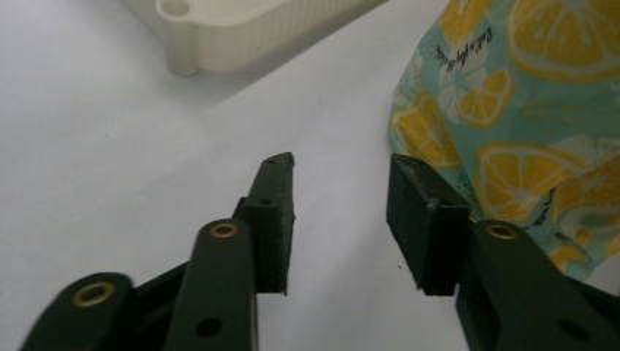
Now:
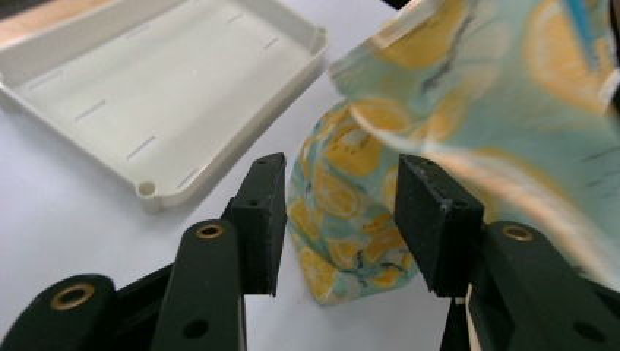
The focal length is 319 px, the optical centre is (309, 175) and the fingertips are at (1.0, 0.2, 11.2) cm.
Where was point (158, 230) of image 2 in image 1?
[189, 103]
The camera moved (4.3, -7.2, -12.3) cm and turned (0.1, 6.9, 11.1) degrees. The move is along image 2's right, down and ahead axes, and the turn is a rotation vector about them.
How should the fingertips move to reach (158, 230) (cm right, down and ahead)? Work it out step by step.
Same point in image 1: (189, 103)
Lens distortion: small
Without the rotation = (189, 103) rotated by (-0.1, -6.9, -11.1) degrees = (131, 129)
Shift in y = 129 - 230 = -101 px
Pixels from centre = 129 - 175 = -46 px
Depth = (focal length * move down - pixels from centre * move ahead) / shift = (319 * (-7.2) - (-46) * (-12.3)) / (-101) = (-2296.8 - 565.8) / (-101) = -2862.6 / (-101) = 28.3 cm
Right of the camera: about -13.6 cm
Down from the camera: about 4.9 cm
Offset = (right, down, depth) - fingertips = (-13.6, 4.9, 28.3) - (1.0, 0.2, 11.2) = (-14.6, 4.7, 17.1) cm
Between the fingers? no
